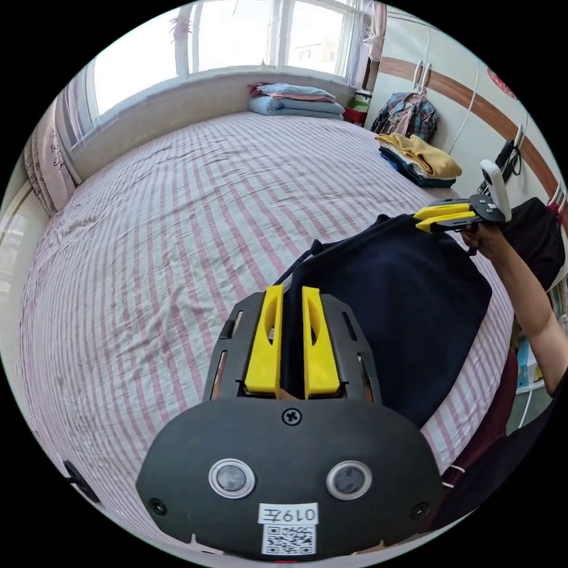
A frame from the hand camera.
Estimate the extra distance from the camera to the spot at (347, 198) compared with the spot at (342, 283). The spot at (347, 198) is farther by 13.6 centimeters.
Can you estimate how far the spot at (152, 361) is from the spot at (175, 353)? About 5.5 centimeters, straight-line.
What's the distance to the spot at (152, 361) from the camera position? Roughly 22.0 centimeters from the viewpoint.
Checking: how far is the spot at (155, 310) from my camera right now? I'd estimate 25.9 centimeters.
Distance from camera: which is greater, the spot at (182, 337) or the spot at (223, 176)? It's the spot at (223, 176).
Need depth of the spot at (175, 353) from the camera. 23.3 centimeters or so.
